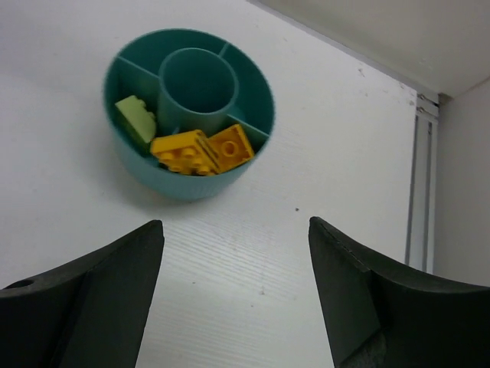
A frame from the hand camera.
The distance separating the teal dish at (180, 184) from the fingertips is 12.2 centimeters.
